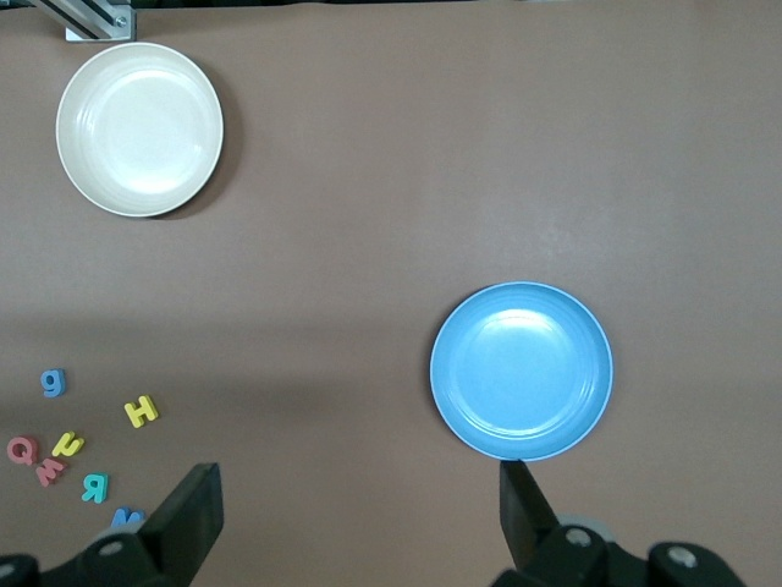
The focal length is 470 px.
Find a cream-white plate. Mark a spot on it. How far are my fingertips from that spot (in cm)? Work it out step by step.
Where the fingertips would meet: pixel (362, 467), depth ~ 16.4 cm
Cream-white plate: pixel (139, 115), depth ~ 55.7 cm
Forward = object depth - fingertip depth = 55.7 - 16.4 = 39.3 cm
Right of the fingertips ~ -29.1 cm
Down from the fingertips ~ -27.4 cm
Total distance = sqrt(forward**2 + right**2 + down**2) = sqrt(39.3**2 + (-29.1)**2 + (-27.4)**2) = 56.1 cm
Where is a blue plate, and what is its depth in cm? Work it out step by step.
Pixel: (522, 366)
Opposite edges: (430, 366), (611, 375)
Apparent span = sqrt((611 - 430)**2 + (375 - 366)**2) = 181 px
True span ~ 19.6 cm
Depth = focal length * true span / apparent span = 470 * 19.6 / 181 = 50.9 cm
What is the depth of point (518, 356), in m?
0.53
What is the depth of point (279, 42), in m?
0.55
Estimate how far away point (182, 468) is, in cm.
56.7
